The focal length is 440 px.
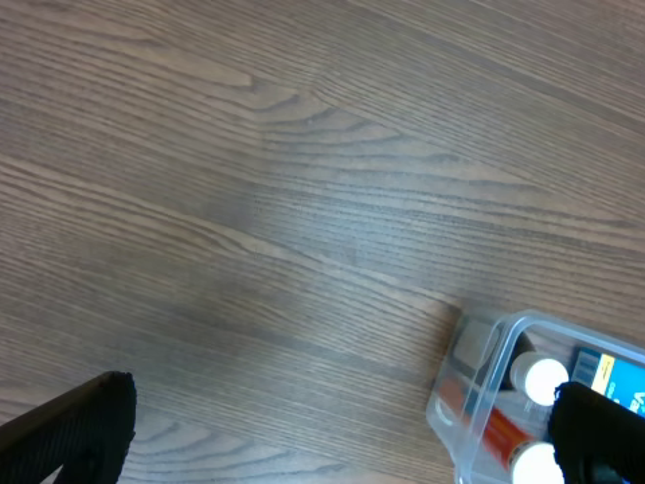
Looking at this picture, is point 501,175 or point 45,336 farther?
point 501,175

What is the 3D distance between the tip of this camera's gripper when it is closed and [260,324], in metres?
0.271

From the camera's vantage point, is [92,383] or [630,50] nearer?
[92,383]

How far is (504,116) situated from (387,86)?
10.9 cm

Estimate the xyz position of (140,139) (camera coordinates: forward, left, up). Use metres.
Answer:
(0.346, 0.142, 0.080)

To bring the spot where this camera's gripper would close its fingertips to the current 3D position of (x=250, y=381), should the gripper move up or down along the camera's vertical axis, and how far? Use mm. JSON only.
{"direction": "down", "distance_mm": 79}

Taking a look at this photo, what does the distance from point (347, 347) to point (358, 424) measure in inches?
2.63

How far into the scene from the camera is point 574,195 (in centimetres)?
38.9

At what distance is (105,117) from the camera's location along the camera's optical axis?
1.124 feet

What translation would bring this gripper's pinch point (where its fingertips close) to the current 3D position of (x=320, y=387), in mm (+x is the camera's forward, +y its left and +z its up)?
(270, 5, -88)

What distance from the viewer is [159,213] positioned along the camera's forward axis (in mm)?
348

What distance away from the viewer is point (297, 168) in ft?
1.181

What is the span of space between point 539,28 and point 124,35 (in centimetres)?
35.3

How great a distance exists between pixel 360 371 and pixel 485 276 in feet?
0.453

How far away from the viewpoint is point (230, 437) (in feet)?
1.172

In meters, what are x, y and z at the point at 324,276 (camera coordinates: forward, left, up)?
(0.364, -0.002, -0.028)

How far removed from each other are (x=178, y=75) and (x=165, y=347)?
21.5 cm

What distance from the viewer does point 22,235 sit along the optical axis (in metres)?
0.337

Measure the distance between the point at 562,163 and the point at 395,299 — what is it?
7.80 inches

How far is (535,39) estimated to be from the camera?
383 millimetres

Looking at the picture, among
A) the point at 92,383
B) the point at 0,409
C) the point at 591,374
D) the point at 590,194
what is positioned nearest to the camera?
the point at 92,383

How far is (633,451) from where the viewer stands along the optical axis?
6.6cm

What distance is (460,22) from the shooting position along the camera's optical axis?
1.230ft

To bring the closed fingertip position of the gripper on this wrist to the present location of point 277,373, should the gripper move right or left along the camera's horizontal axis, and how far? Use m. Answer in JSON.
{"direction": "left", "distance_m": 0.040}

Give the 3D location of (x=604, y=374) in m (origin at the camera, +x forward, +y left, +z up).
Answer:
(0.357, -0.239, -0.113)

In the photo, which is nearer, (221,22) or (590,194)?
(221,22)

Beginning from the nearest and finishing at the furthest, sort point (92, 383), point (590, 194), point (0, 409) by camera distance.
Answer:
1. point (92, 383)
2. point (0, 409)
3. point (590, 194)
